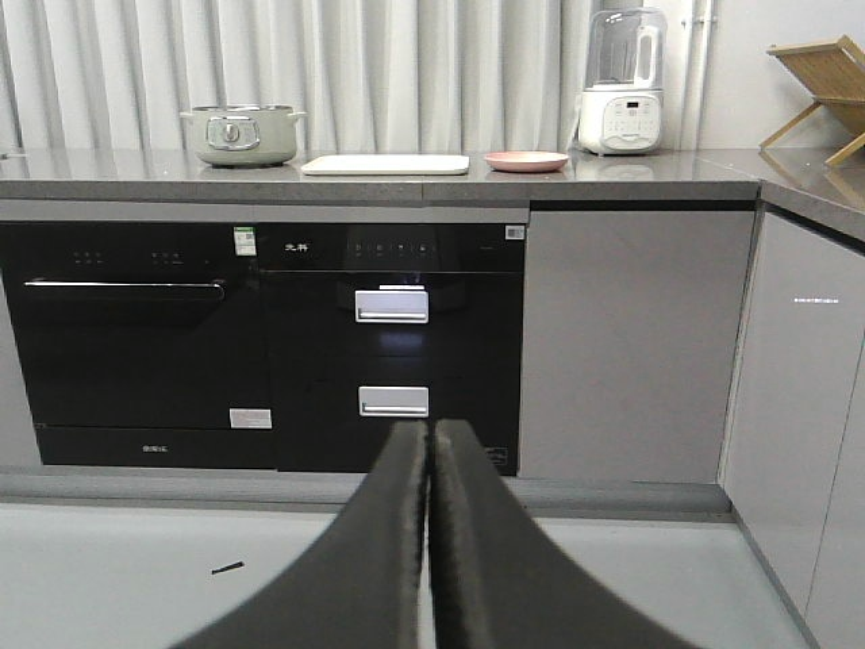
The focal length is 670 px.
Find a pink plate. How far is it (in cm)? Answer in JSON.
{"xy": [506, 161], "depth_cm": 150.0}
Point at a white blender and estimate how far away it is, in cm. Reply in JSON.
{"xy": [623, 95], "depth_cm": 171.2}
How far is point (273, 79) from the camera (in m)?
1.943
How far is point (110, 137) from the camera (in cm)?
207.8
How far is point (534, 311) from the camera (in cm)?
147.8
